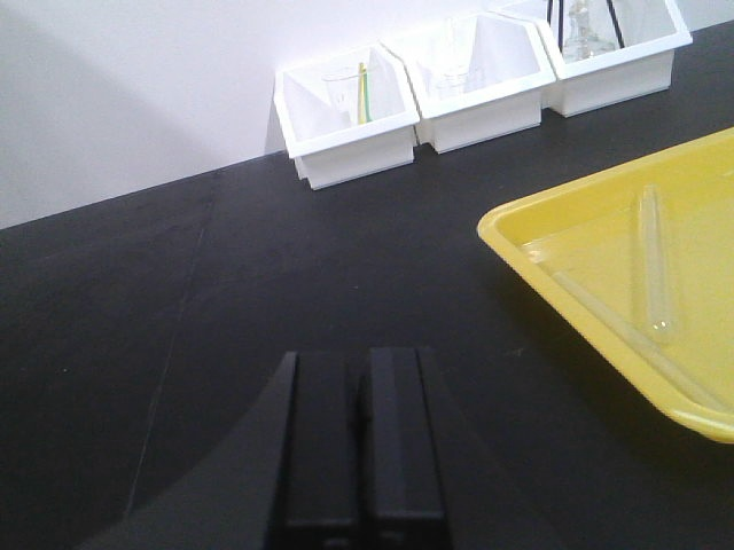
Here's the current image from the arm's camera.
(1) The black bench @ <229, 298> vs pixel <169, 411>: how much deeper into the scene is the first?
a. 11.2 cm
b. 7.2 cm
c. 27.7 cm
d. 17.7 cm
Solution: a
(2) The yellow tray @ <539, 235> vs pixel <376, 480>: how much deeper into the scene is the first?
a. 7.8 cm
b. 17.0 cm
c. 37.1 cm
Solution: c
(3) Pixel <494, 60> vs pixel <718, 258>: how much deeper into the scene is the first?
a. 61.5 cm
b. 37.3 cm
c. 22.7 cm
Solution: b
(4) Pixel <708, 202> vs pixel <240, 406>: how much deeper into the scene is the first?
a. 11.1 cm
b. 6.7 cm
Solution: b
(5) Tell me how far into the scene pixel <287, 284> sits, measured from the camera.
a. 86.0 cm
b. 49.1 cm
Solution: b
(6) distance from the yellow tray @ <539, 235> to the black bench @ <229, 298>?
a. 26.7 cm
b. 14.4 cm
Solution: a
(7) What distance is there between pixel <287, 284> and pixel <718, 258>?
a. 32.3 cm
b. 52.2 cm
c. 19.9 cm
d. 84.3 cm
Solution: a
